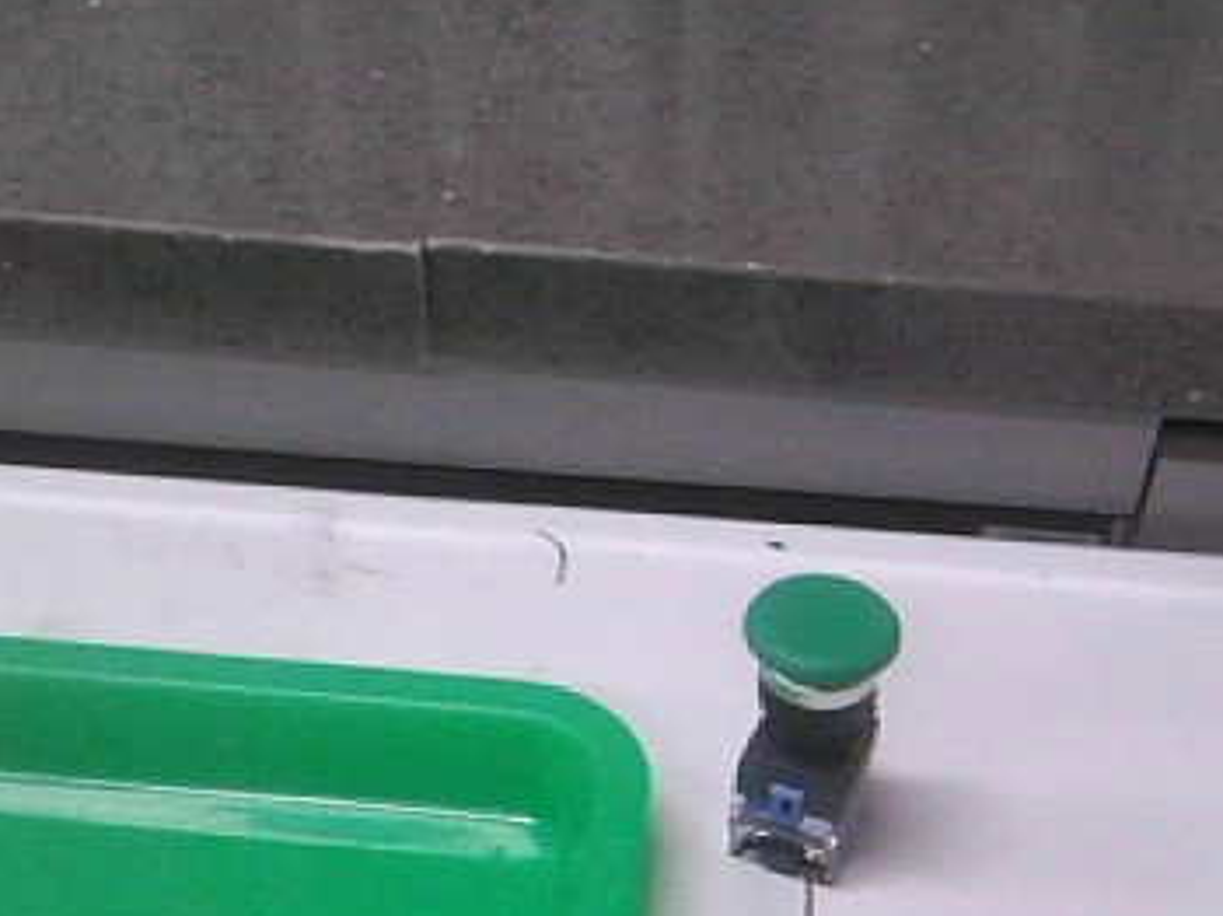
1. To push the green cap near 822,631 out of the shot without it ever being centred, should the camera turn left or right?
Left
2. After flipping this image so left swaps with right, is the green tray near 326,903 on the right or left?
Right
